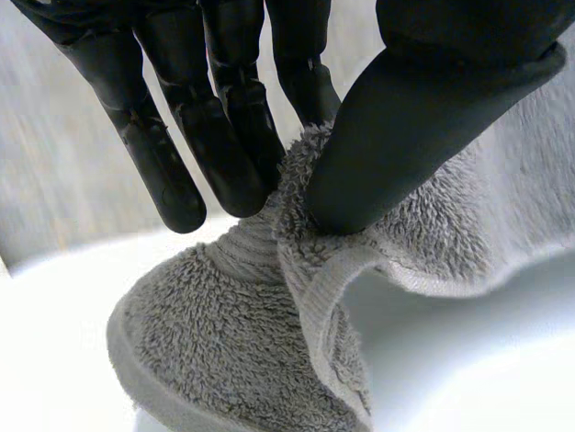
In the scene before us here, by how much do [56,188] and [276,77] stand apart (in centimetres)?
39.7

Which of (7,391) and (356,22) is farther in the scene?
(356,22)

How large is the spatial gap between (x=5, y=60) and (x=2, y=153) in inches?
5.19

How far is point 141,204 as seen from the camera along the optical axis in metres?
0.611

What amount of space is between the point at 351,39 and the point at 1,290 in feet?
2.200

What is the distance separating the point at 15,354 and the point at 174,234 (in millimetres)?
278

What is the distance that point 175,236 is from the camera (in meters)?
0.608

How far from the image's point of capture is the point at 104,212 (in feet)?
1.968

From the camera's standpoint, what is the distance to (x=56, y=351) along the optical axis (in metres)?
0.374

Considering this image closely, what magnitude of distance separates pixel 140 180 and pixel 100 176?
60mm

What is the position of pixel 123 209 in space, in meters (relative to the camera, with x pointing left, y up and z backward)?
(0.277, 0.012, -0.606)

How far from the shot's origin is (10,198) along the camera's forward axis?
0.556m

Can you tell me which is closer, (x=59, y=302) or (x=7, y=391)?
(x=7, y=391)

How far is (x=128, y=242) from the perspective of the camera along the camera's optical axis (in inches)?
24.05

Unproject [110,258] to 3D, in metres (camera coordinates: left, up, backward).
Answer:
(0.279, -0.068, -0.564)

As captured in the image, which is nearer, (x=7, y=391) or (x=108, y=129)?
(x=7, y=391)

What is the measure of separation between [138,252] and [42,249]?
17.2 cm

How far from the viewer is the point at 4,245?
0.576 metres

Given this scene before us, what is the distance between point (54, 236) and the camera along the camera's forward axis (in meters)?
0.592

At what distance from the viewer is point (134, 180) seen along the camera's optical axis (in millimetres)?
595

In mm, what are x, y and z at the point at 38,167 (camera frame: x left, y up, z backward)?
(386, 75, -552)
